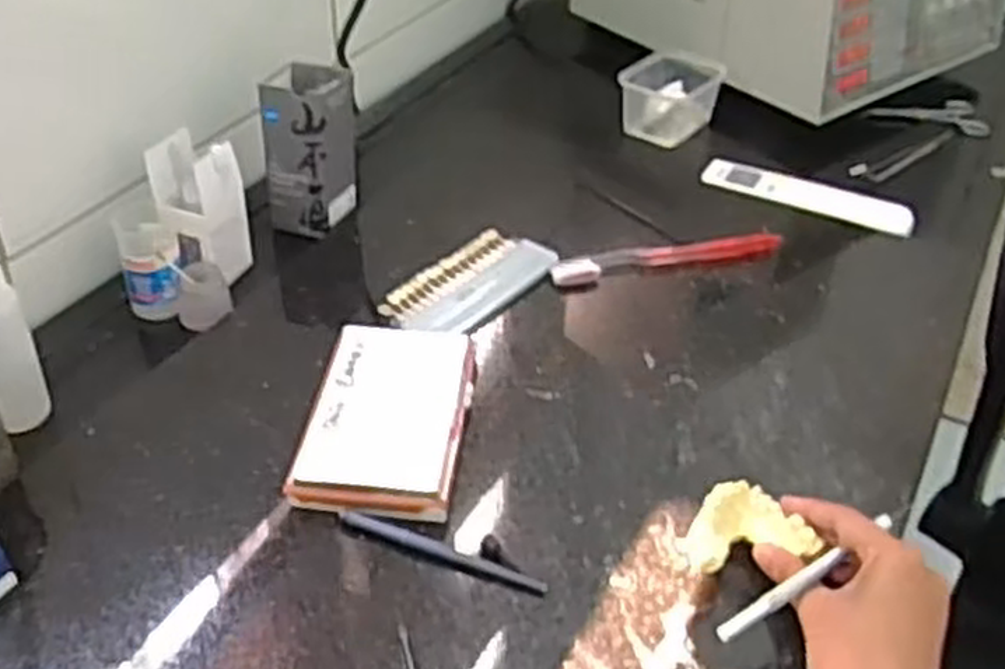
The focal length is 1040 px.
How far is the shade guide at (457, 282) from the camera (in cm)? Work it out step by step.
Endpoints: (378, 311), (558, 257)
Physical size: about 14.4 cm
Apparent size = sqrt((558 - 378)^2 + (311 - 257)^2) = 188 px
Depth = focal length * physical size / apparent size = 1040 * 14.4 / 188 = 79.7 cm
